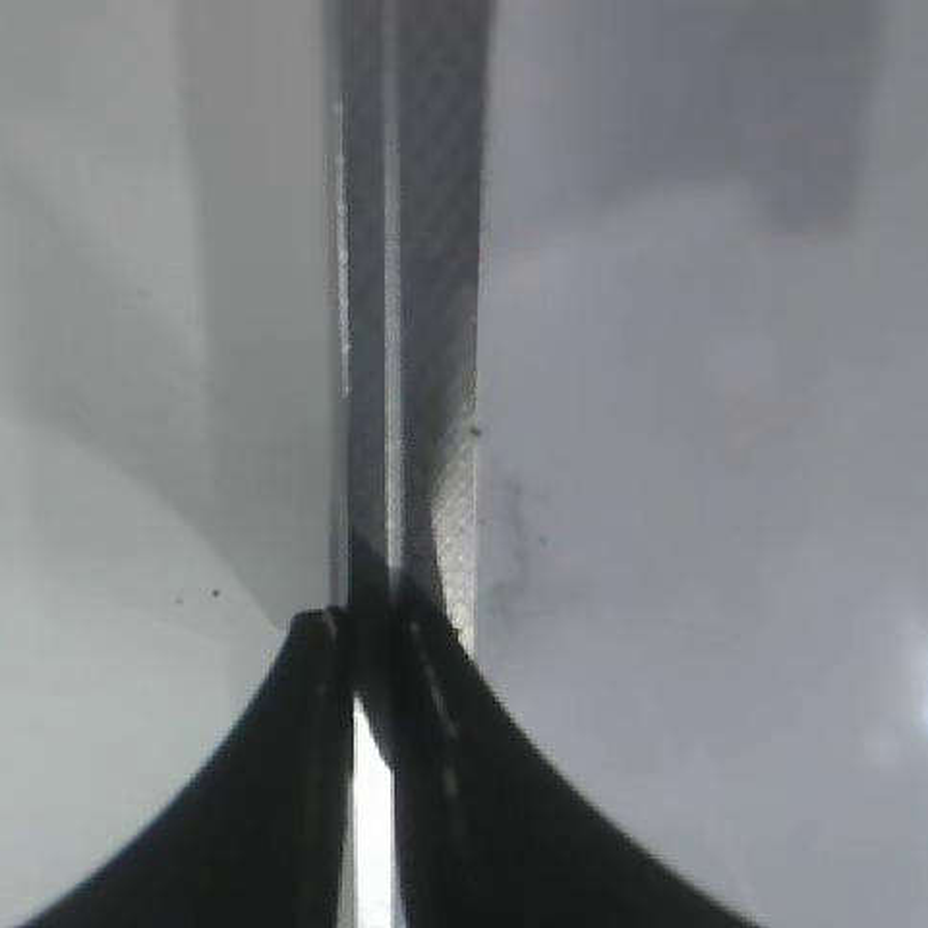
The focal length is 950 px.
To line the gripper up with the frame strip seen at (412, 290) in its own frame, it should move 0.2 in to the right and 2.0 in up.
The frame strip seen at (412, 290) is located 2.1 in from the end effector's fingertips.
